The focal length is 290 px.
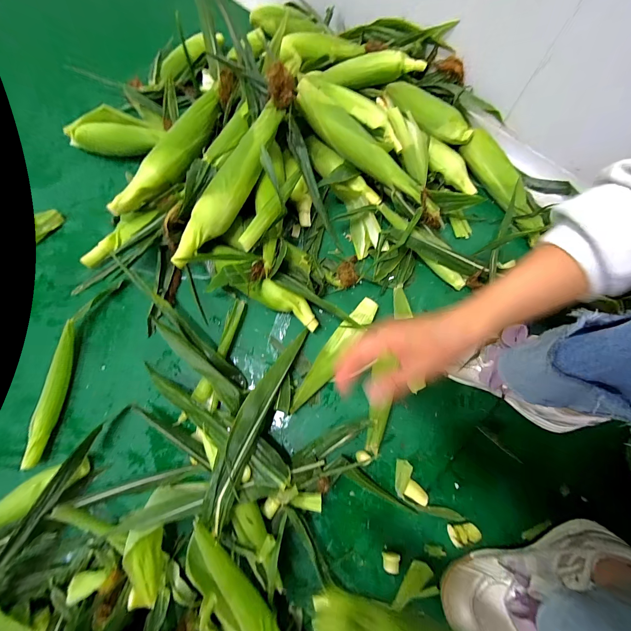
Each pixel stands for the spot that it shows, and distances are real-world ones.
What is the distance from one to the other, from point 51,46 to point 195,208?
1007 mm

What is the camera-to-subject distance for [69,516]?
389 mm

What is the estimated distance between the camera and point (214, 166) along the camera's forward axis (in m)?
0.469

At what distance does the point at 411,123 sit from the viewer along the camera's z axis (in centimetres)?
53.8

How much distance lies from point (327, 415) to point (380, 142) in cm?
47.3

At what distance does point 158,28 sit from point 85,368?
1049 mm

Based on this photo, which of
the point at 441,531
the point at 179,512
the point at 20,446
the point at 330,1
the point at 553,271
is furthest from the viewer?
the point at 330,1

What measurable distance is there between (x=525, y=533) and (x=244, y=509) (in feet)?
1.248

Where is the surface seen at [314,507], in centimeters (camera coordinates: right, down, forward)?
(-0.2, 25.5, 38.5)

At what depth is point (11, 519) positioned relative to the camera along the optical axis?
384mm

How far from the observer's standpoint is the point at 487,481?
16.59 inches

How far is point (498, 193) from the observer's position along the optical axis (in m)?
0.545

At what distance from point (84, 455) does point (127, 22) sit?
1221 mm

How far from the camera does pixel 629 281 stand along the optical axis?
0.235 m

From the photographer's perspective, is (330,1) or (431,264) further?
(330,1)

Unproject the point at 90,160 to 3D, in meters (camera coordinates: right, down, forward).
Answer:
(-0.478, -0.328, 0.616)

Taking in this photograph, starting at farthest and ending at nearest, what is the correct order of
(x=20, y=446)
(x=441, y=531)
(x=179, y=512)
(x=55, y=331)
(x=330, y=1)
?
(x=330, y=1)
(x=55, y=331)
(x=20, y=446)
(x=441, y=531)
(x=179, y=512)

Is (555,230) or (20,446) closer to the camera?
(555,230)

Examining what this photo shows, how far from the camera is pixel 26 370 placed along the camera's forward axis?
18.95 inches

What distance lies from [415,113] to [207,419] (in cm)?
65.0

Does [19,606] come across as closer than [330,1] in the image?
Yes

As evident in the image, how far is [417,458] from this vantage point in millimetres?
432

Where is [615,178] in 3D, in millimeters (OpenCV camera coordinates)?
(246, -112, 238)
